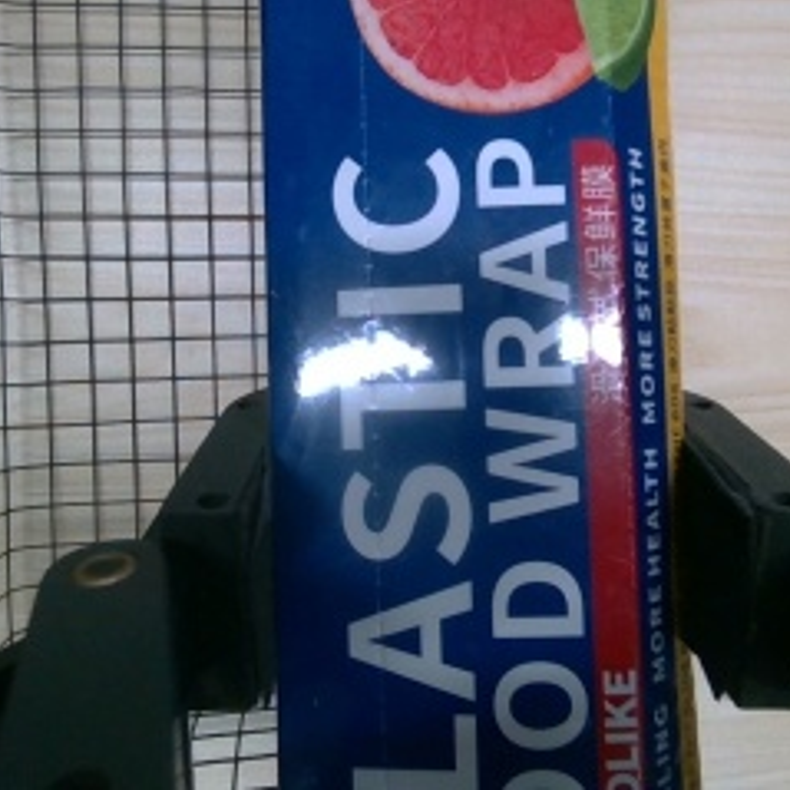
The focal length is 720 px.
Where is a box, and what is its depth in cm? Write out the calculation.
Pixel: (471, 170)
Opposite edges: (274, 397), (677, 386)
Size in the image = √((677 − 274)² + (397 − 386)²) = 403 px
True size ≈ 4.2 cm
Distance from the camera = focal length × true size / size in the image = 720 × 4.2 / 403 = 7.5 cm
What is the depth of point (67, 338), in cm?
22.3
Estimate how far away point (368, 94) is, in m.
0.075
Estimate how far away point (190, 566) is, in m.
0.071
